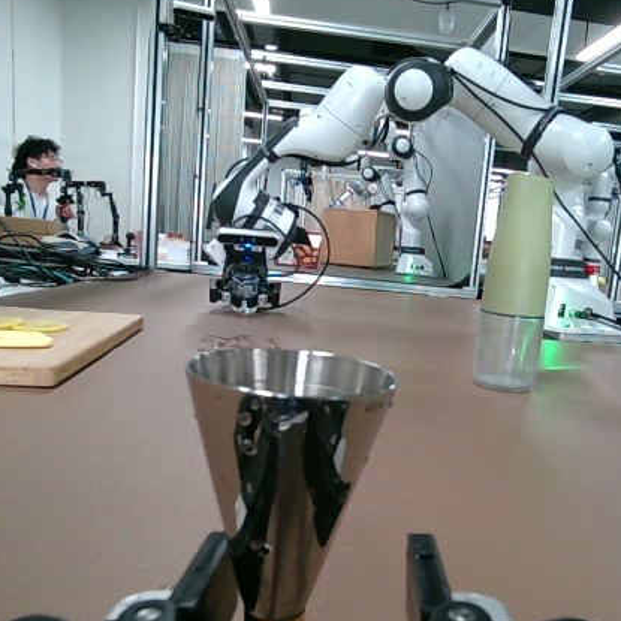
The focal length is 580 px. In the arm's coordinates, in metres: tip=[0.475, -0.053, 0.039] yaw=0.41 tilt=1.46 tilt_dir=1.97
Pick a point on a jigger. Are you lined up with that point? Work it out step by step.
Jigger: pixel (289, 425)
Going straight down, the gripper lands at: (322, 562)
Offset right in the image ≈ -0.007 m
Offset up in the image ≈ -0.045 m (measured parallel to the ground, though from here the point appears above the landing spot)
Image right, in the arm's axes = (cos(yaw), sin(yaw)) = (cos(0.41), sin(0.41)) = (0.917, 0.399)
Image up, in the arm's axes = (-sin(yaw), cos(yaw)) = (-0.399, 0.917)
Move = offset right × image right + offset up × image up = -0.007 × (0.917, 0.399) + (-0.045) × (-0.399, 0.917) = (0.012, -0.044) m
New position = tip + move = (0.475, -0.053) + (0.012, -0.044) = (0.487, -0.097) m
Distance to move = √(0.012² + (-0.044)²) = 0.046 m
Lined up (within 0.02 m)? 0.046 ≥ 0.02, so no
